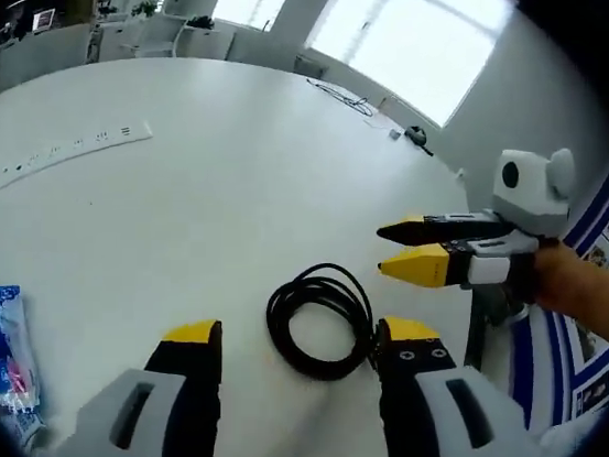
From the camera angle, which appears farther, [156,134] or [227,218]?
[156,134]

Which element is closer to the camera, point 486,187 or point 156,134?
point 156,134

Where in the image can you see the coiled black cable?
[322, 319]

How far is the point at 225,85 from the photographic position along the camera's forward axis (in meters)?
0.55

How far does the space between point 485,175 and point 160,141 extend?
220.6cm

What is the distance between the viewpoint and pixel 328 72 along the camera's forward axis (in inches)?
80.30

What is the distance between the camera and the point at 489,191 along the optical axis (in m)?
1.55

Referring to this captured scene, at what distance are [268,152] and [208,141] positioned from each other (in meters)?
0.10

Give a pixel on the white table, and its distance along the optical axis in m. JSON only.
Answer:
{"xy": [217, 155], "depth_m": 0.316}

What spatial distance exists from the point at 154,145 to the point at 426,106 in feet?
7.14

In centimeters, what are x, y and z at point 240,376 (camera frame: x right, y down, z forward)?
(-4.9, 11.6, 15.1)

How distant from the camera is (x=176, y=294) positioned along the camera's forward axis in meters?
0.17

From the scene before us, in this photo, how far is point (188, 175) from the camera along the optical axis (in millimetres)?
265

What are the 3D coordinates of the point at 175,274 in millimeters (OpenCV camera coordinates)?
(-114, 42, 181)

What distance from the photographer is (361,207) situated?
397 mm

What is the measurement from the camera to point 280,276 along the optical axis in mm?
232

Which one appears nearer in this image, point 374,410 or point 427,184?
point 374,410

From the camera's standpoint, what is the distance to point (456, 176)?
1.22m

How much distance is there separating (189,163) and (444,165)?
1499 millimetres
